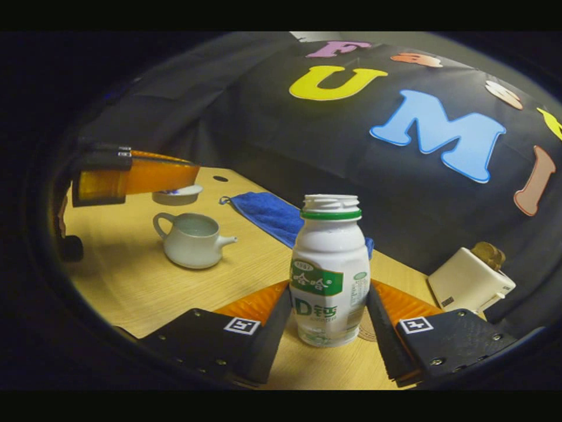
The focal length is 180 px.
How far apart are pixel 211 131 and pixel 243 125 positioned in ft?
0.509

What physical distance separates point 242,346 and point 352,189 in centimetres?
47.8

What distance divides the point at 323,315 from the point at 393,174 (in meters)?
0.430

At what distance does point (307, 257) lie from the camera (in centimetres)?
10.2

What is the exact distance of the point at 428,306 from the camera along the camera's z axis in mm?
62

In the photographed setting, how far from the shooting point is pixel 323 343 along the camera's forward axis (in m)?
0.104

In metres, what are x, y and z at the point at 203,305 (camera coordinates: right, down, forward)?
(-0.099, 0.117, 0.161)

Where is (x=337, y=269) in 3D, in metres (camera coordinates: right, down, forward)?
(0.032, 0.039, 0.096)

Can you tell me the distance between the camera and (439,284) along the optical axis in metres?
0.250

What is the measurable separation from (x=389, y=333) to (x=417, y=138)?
490 mm

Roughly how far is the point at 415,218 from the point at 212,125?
847mm

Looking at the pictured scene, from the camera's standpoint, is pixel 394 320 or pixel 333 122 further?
pixel 333 122

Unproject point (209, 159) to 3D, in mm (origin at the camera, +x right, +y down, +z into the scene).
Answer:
(-333, -266, 714)

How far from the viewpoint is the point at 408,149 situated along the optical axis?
33.8cm

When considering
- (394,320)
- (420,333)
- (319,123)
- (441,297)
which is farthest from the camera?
(319,123)

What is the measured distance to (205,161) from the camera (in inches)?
28.40

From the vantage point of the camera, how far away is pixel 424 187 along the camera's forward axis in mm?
337

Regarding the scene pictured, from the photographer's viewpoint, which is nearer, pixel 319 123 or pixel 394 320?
pixel 394 320

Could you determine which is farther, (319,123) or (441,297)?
(319,123)

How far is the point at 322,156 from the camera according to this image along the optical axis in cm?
49.2

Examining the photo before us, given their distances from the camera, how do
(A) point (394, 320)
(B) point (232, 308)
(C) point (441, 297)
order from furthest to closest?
(C) point (441, 297) → (B) point (232, 308) → (A) point (394, 320)

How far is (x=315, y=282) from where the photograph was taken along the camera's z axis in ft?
0.328

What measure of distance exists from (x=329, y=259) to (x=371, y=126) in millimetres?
466
